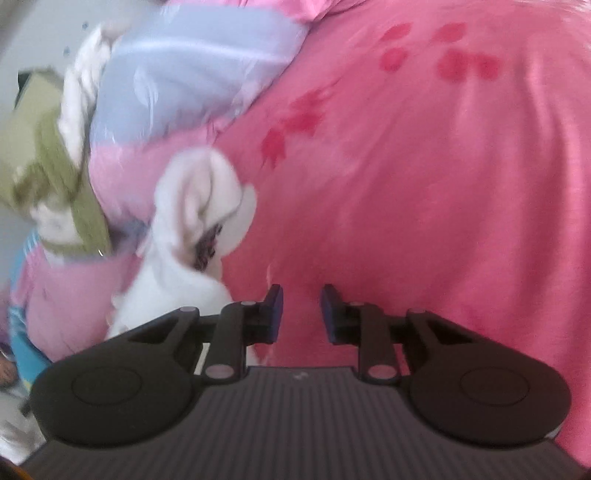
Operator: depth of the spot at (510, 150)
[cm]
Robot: 11.9 centimetres
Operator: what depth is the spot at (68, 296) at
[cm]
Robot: 39.8 centimetres
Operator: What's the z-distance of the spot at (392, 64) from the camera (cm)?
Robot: 23.1 centimetres
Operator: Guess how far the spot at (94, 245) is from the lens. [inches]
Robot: 15.3 inches
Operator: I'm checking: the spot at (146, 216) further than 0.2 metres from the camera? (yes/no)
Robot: Yes
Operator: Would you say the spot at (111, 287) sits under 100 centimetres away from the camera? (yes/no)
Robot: Yes
